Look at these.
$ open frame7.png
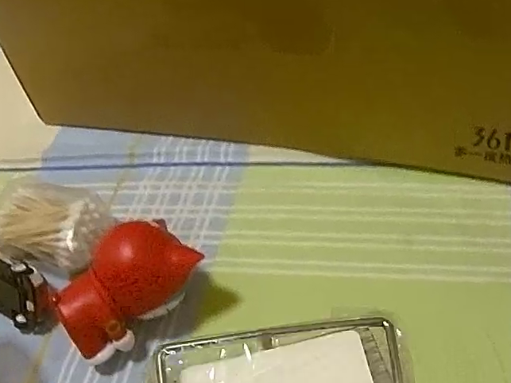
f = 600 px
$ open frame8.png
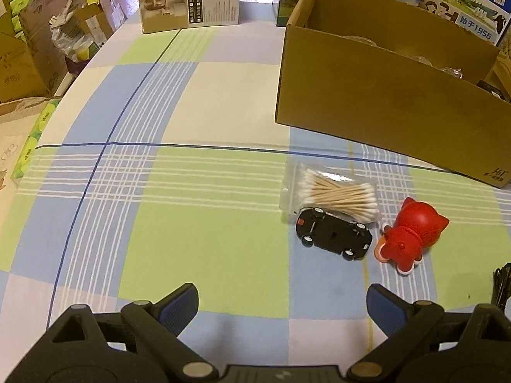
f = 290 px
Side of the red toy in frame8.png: right.
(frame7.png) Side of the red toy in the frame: left.
